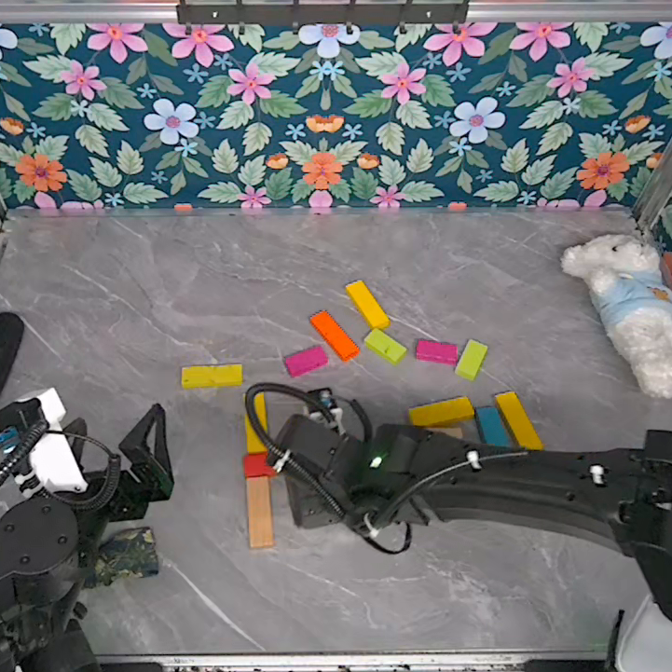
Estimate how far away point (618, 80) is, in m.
1.06
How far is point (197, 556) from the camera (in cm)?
85.7
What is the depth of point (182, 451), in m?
0.93
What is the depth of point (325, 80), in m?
1.07
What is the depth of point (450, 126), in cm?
113.5
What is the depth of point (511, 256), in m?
1.17
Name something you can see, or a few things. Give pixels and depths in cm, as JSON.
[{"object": "black hook rail", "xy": [354, 12], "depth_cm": 93.5}, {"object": "floral patterned pouch", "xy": [139, 553], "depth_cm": 83.4}, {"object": "white teddy bear", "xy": [632, 291], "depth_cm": 99.2}, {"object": "yellow block at back", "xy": [364, 300], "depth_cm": 109.4}, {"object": "yellow flat block", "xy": [230, 375], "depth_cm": 101.4}]
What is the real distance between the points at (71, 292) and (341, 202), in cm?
50.2
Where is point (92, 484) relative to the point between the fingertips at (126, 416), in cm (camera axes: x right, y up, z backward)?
-0.5, -3.7, 10.1
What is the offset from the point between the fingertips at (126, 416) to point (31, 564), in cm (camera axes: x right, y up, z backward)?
-1.4, -5.6, 21.6
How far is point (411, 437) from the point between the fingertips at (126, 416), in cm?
28.1
